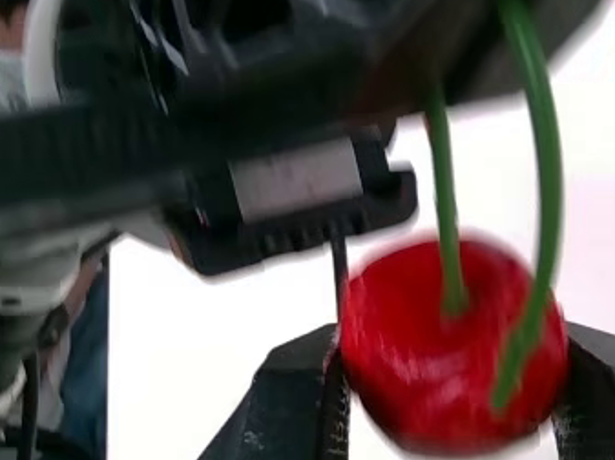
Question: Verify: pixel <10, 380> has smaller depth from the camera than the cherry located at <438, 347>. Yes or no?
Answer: No

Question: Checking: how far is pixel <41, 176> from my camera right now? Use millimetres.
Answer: 98mm

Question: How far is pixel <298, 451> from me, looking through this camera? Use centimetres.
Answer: 6.4cm

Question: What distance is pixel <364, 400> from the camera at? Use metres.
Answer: 0.079m

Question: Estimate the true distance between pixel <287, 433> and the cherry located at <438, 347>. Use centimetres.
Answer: 1.9cm

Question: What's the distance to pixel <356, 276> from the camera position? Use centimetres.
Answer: 8.5cm

